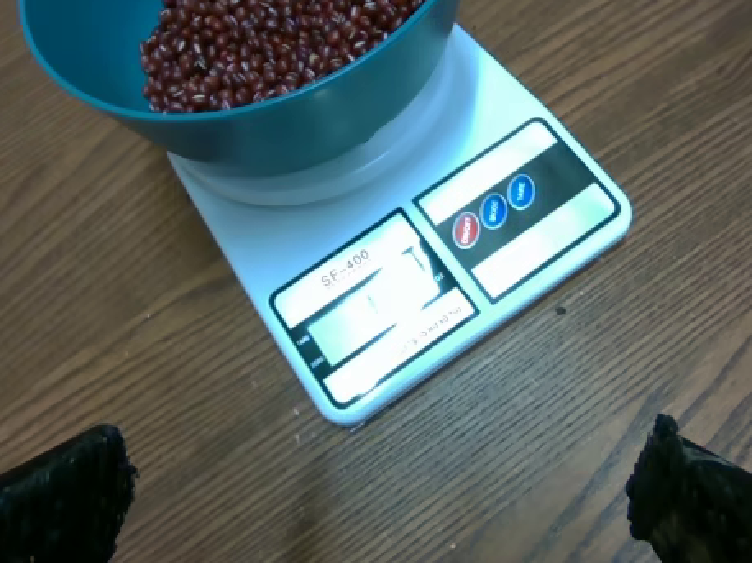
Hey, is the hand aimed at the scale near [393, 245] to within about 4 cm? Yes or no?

yes

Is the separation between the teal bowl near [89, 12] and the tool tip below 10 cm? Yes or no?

no

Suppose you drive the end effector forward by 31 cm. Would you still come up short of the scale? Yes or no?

no

